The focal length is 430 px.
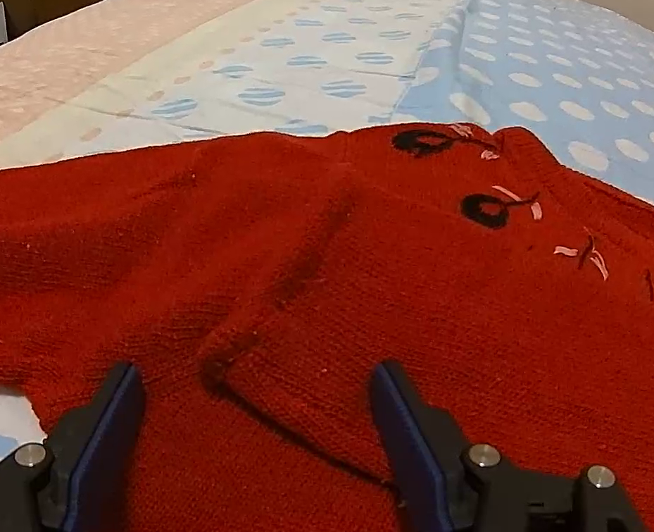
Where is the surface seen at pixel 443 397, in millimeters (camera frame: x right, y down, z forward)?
(33, 36, 115)

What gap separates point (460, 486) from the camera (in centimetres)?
7.1

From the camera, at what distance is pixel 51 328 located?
4.63 inches

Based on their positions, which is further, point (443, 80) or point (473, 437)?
point (443, 80)

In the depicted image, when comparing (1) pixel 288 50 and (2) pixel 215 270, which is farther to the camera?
(1) pixel 288 50

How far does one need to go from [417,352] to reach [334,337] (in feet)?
0.082

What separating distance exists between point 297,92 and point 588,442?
255 millimetres

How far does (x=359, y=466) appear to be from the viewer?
0.101 metres

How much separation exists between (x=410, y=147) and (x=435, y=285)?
93 millimetres

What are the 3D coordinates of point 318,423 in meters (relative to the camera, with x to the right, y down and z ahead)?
(-0.001, 0.040, 0.107)

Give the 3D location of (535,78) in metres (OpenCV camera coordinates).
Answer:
(0.192, -0.161, 0.329)

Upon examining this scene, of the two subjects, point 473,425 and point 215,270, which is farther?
point 215,270

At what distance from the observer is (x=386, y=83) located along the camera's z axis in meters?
0.287

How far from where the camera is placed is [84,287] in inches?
5.11

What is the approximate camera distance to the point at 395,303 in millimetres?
134

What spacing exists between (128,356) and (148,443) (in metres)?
0.026

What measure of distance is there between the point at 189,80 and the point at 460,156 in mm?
199

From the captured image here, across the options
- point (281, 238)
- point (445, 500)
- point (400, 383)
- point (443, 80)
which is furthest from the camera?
point (443, 80)

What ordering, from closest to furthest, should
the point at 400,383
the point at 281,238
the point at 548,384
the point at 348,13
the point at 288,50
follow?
1. the point at 400,383
2. the point at 548,384
3. the point at 281,238
4. the point at 288,50
5. the point at 348,13

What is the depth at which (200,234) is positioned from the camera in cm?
14.8

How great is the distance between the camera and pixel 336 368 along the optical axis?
117mm

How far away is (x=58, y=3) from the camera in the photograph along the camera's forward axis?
1.212 m
